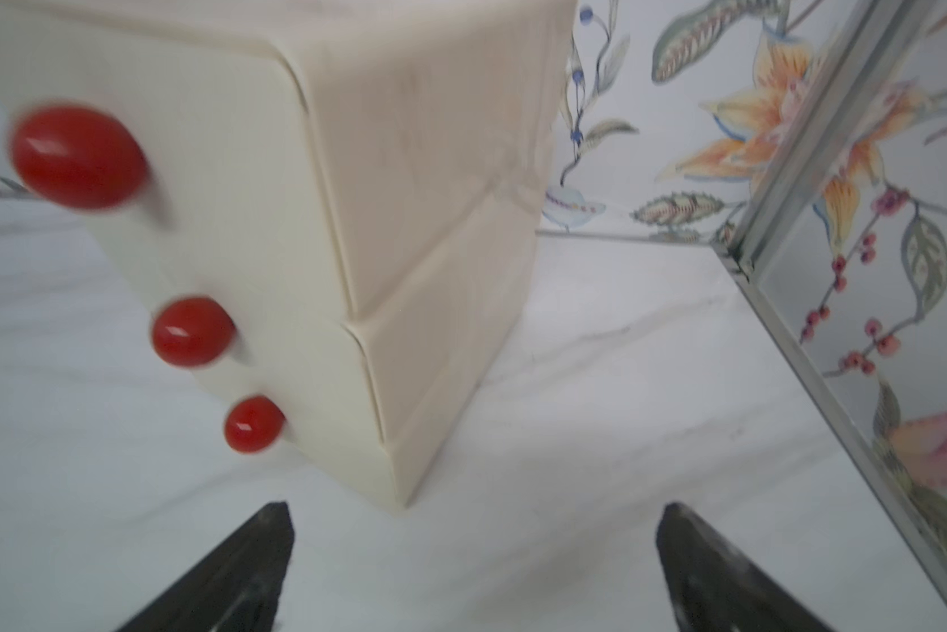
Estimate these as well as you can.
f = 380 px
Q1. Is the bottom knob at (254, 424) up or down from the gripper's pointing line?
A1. Down

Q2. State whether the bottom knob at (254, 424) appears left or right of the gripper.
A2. Left

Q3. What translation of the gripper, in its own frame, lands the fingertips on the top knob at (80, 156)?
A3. Left by 11.7 cm, up by 7.6 cm, forward by 5.5 cm

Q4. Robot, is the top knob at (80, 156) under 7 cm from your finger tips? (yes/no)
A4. No

